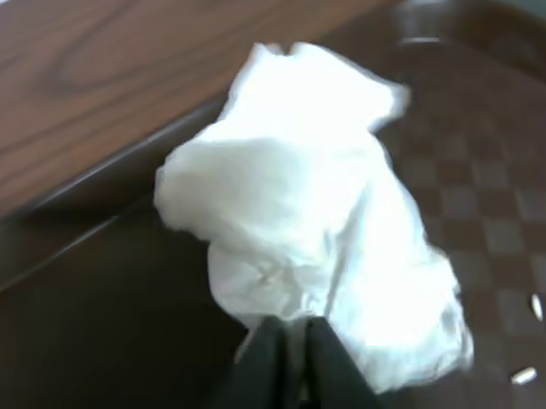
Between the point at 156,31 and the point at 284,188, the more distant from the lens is the point at 156,31.
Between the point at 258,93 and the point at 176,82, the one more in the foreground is the point at 258,93.
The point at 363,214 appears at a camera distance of 4 inches.
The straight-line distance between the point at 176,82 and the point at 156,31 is 2 inches.
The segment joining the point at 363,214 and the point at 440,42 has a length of 5 inches.
